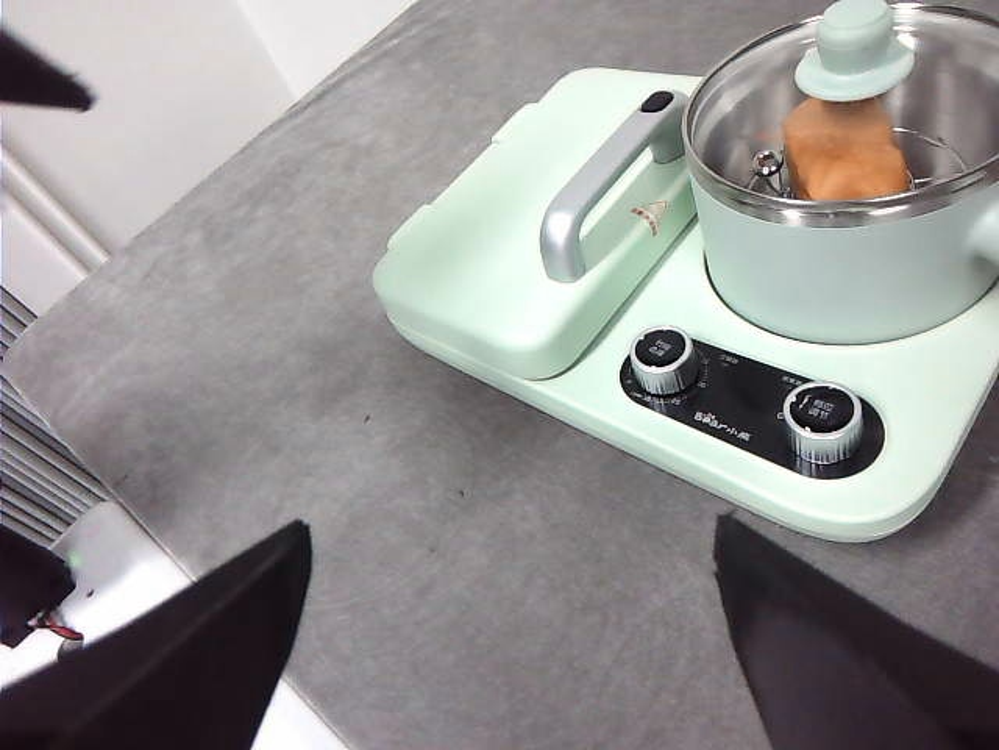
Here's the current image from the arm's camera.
> If the gripper visits the potato @ (843,149) and then comes home, is the homeward part of the trip rightward as seen from the wrist camera?
no
> Would shoving the lid @ (851,110) leftward bring it closer to the middle of the picture?
yes
